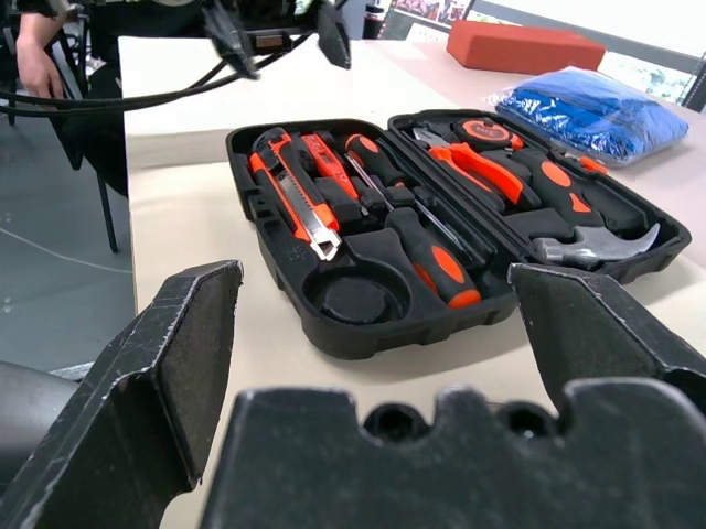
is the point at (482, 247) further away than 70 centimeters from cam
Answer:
No.
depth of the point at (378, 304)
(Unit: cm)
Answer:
23.6 centimeters.
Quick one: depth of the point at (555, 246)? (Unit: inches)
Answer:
11.3 inches.
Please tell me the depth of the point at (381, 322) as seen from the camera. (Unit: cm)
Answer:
23.2 centimeters.
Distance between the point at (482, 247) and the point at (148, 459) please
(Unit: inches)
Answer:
9.9 inches.
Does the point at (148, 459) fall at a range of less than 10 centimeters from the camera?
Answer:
Yes.
